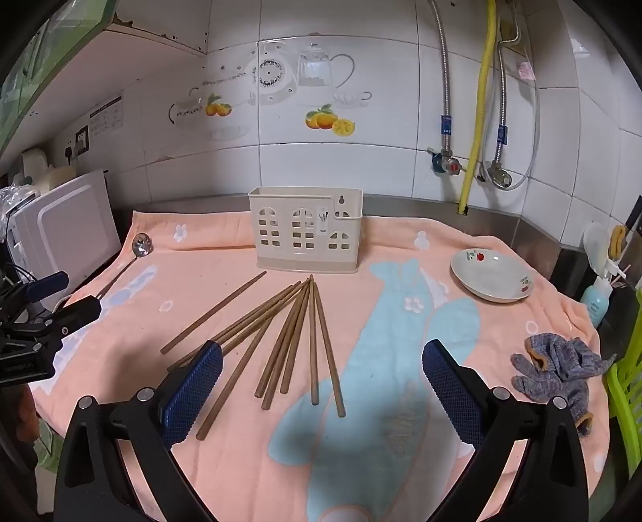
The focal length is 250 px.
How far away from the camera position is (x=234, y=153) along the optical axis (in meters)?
0.470

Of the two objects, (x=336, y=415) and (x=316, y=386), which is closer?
(x=336, y=415)

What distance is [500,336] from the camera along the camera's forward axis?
0.287m

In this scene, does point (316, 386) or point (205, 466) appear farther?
point (316, 386)

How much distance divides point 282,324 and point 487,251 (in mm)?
456

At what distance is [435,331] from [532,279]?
0.853 ft

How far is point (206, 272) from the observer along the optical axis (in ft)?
1.460

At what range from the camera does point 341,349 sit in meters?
0.297

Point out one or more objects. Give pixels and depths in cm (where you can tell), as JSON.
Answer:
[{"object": "grey knitted glove", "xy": [562, 369]}, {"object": "white dish", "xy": [491, 276], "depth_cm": 41.5}, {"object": "tiled wall", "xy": [341, 169], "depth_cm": 47.9}, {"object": "peach towel", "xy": [249, 461], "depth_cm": 17.2}, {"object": "yellow hose", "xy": [479, 112], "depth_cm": 33.6}, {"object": "blue-capped bottle", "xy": [595, 301]}]

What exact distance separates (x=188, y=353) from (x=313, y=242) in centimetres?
26.6

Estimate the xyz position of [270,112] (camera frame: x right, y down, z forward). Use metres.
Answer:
(-0.101, -0.329, 0.421)

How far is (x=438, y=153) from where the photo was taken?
1.411 feet

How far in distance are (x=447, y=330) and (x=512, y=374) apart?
0.395 feet

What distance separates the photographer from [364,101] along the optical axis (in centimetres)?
39.8

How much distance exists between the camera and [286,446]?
18.9cm

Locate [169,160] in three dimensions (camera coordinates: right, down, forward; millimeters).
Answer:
(-367, -274, 477)

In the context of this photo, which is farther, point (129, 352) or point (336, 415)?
point (129, 352)

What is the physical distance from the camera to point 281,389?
24.3 centimetres
